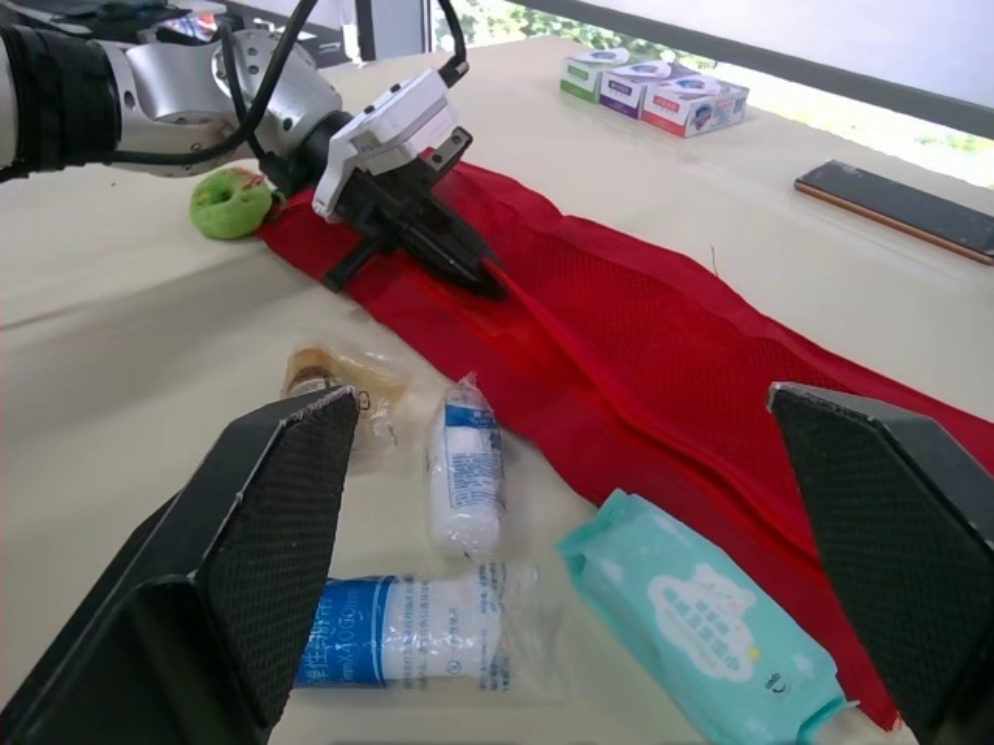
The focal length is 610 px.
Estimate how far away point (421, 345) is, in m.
0.333
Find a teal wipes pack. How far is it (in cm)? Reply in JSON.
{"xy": [747, 675], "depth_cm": 18.6}
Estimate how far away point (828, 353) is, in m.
0.337
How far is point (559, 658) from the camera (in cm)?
20.9
